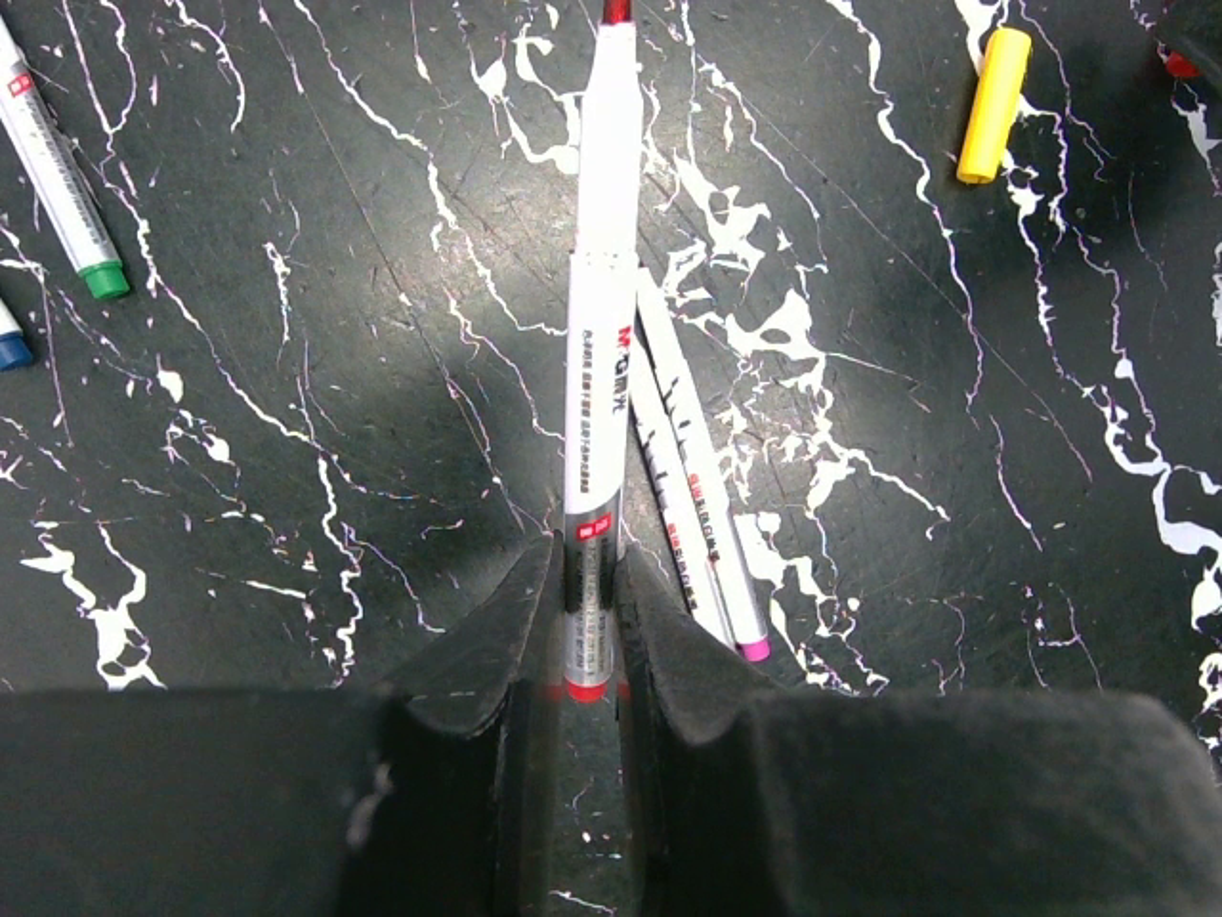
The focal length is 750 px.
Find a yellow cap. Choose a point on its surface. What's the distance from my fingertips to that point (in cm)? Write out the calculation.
Where the fingertips would meet: pixel (588, 559), depth ≈ 14.9 cm
Yellow cap: pixel (993, 106), depth ≈ 22.2 cm
Forward = object depth - fingertip depth = 22.2 - 14.9 = 7.3 cm
Right of the fingertips ≈ 12.0 cm
Down from the fingertips ≈ -12.6 cm
Distance = √(forward² + right² + down²) = √(7.3² + 12.0² + (-12.6)²) = 18.9 cm
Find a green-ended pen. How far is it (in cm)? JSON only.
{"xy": [71, 186], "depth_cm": 19.0}
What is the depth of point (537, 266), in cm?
21.9
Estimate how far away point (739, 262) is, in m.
0.228
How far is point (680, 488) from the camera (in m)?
0.228
